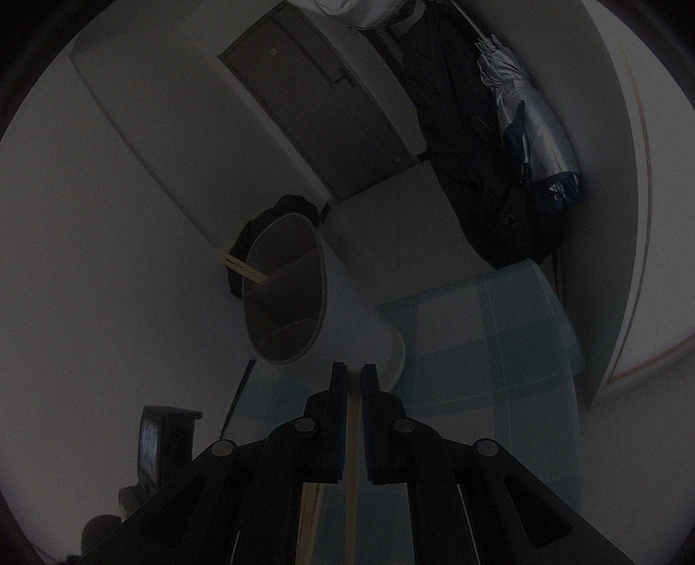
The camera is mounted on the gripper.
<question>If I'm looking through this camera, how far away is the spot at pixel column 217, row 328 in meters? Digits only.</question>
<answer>1.12</answer>
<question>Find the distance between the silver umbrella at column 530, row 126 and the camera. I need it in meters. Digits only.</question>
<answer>0.19</answer>
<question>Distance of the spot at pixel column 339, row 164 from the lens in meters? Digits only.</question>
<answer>2.25</answer>
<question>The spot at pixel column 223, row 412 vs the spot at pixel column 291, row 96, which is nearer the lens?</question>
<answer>spot at pixel column 223, row 412</answer>
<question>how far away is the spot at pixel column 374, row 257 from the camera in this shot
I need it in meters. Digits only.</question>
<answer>1.38</answer>
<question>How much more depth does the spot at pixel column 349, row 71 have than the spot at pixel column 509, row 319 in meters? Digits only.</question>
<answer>1.35</answer>
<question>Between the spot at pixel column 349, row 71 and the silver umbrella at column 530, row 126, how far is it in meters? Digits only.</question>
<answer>2.21</answer>
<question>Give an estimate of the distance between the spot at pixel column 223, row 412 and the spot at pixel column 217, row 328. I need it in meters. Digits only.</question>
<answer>0.39</answer>
